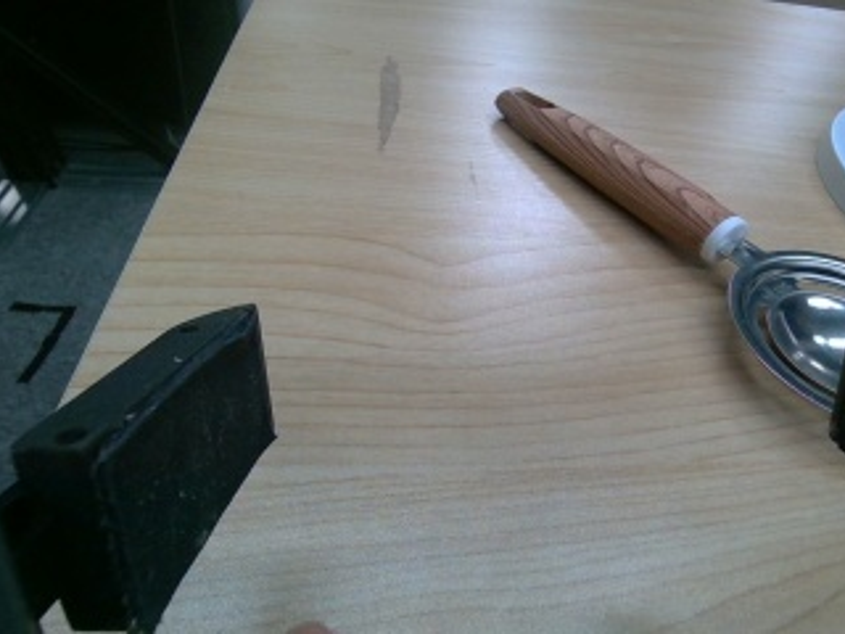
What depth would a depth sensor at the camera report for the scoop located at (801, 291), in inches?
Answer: 7.0 in
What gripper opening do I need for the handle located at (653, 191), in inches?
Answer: 0.7 in
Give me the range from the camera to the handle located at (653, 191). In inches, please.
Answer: 7.8 in
